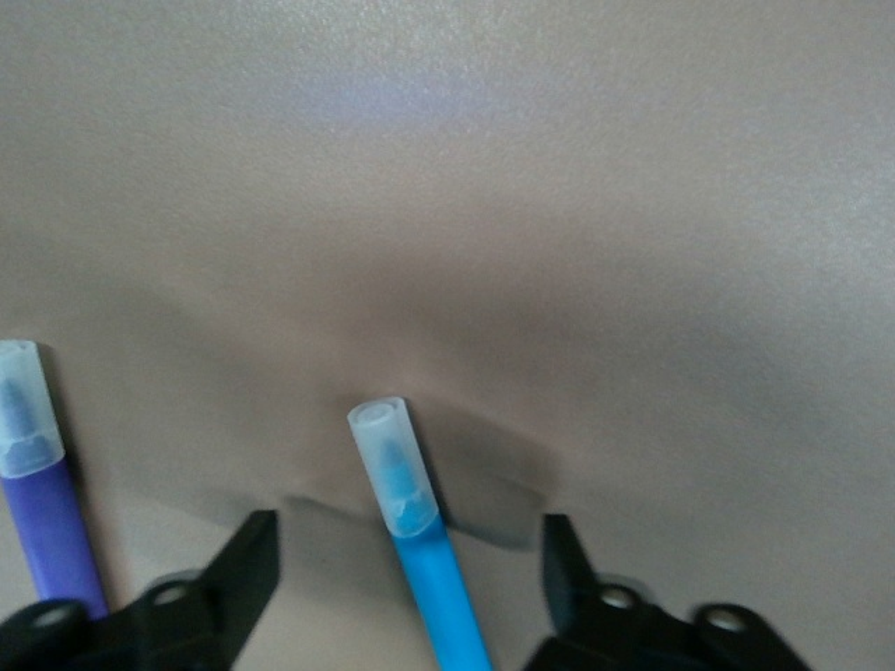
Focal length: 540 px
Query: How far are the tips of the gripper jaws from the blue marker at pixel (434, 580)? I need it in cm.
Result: 1.7 cm
